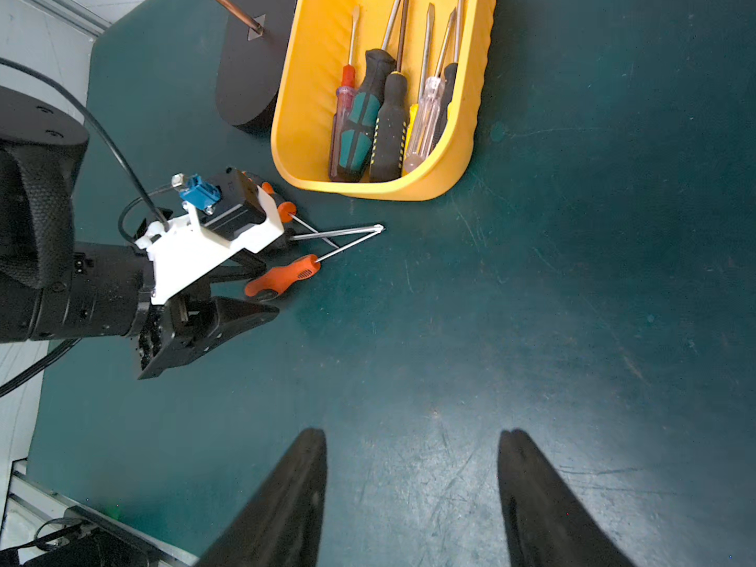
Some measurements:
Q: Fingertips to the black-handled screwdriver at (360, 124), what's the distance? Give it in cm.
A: 25.7
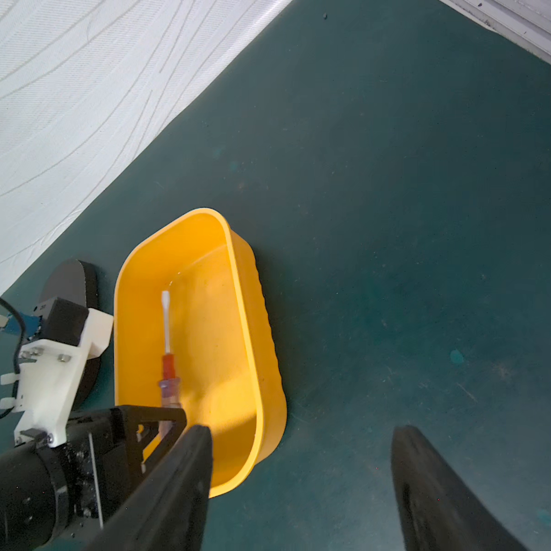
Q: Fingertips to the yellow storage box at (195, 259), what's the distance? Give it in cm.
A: 33.3
